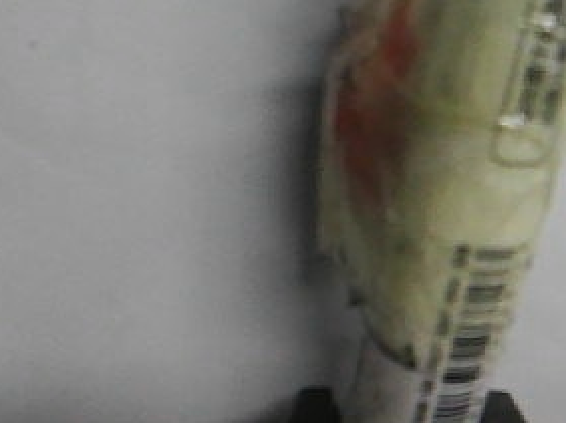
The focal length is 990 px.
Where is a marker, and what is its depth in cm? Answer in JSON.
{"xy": [456, 79], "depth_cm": 8.2}
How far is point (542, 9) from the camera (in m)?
0.080
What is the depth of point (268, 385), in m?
0.127
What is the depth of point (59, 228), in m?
0.118
